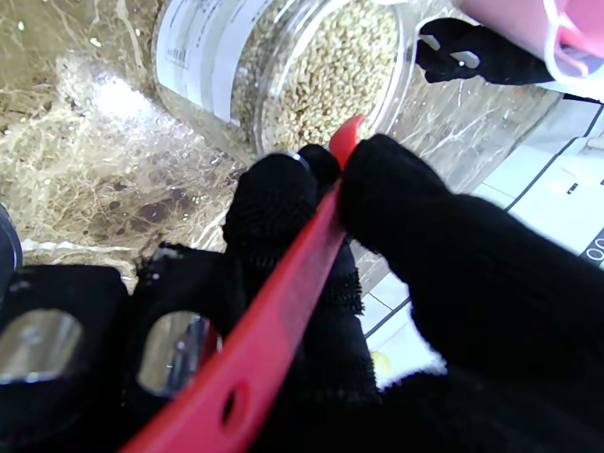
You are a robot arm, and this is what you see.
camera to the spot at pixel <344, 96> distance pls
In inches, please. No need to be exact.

The spot at pixel <344, 96> is at a depth of 6in.

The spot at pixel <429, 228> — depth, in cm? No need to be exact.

The z-distance from the camera to the spot at pixel <429, 228> is 7cm.

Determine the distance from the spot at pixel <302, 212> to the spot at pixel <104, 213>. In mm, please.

The distance of the spot at pixel <302, 212> from the spot at pixel <104, 213> is about 147mm.

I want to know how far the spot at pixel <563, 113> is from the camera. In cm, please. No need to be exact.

From the viewpoint of this photo, the spot at pixel <563, 113> is 100cm away.

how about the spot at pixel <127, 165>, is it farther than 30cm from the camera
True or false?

False

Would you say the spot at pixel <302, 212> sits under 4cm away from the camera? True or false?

False

